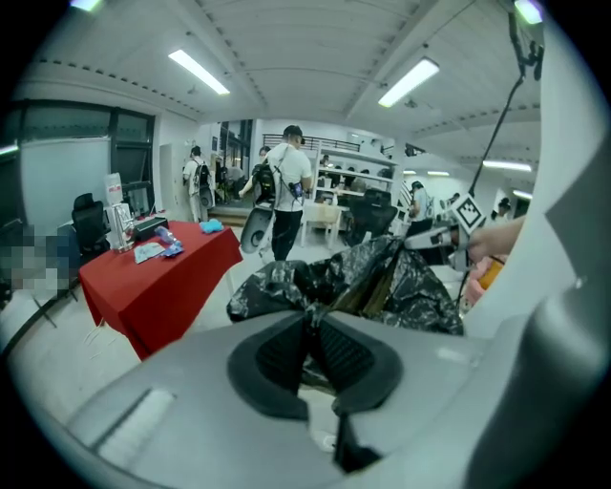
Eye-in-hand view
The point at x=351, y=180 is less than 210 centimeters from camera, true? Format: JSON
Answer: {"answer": false}
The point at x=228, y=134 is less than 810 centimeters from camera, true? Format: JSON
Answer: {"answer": true}
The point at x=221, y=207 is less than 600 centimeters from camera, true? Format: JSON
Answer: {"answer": true}
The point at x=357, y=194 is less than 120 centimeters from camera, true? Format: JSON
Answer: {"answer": false}
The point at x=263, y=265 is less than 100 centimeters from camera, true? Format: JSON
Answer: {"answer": false}
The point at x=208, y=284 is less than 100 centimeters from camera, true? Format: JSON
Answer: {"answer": true}
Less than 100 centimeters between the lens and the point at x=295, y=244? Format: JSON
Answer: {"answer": false}
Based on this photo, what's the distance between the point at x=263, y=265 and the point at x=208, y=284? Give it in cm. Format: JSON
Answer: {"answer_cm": 120}
